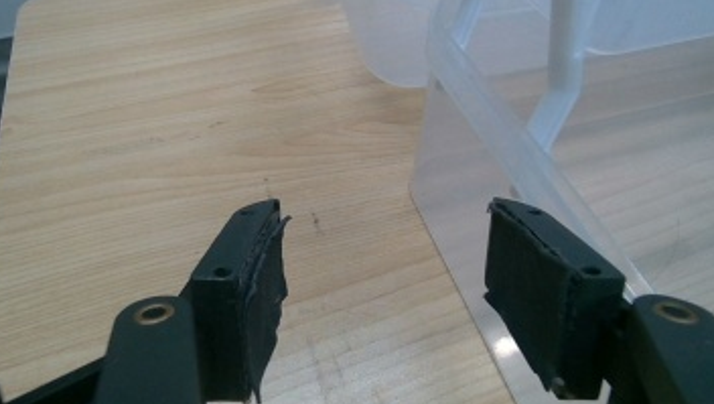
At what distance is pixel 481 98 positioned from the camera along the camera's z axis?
0.503 feet

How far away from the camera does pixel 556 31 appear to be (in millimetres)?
131

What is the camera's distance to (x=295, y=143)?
276 millimetres

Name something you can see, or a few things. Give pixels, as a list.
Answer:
- clear plastic organiser box (520,155)

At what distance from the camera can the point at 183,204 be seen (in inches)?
9.57

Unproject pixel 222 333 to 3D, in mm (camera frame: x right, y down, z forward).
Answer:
(-22, 22, 71)

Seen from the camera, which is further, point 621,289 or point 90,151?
point 90,151

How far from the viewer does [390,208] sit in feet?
0.815

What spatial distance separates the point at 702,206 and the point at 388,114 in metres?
0.191

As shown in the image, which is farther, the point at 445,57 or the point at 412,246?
the point at 412,246

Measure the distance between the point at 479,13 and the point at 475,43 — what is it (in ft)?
0.063

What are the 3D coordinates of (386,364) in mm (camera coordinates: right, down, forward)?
(13, 72, 196)

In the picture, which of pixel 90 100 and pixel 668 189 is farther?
pixel 90 100

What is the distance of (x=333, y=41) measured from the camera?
1.126 feet

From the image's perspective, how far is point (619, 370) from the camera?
0.072 m

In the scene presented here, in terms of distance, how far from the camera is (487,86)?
151 millimetres

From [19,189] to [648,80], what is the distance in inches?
16.64

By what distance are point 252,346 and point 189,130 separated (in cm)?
23.2
